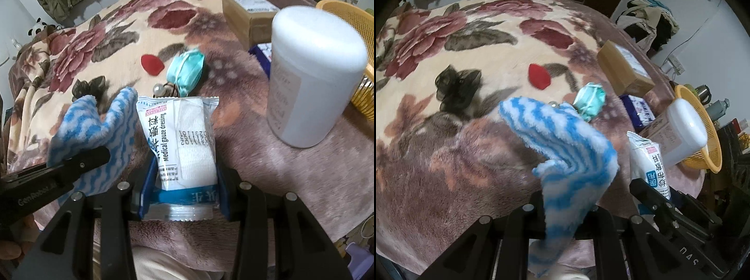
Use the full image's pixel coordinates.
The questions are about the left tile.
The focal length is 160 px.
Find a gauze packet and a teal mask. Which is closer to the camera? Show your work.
Gauze packet: at (182, 139), depth ≈ 9.7 cm
Teal mask: at (187, 71), depth ≈ 22.3 cm
Comparison: 9.7 < 22.3
Closer: gauze packet
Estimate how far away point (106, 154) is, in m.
0.13
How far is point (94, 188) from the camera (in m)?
0.13
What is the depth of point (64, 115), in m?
0.39
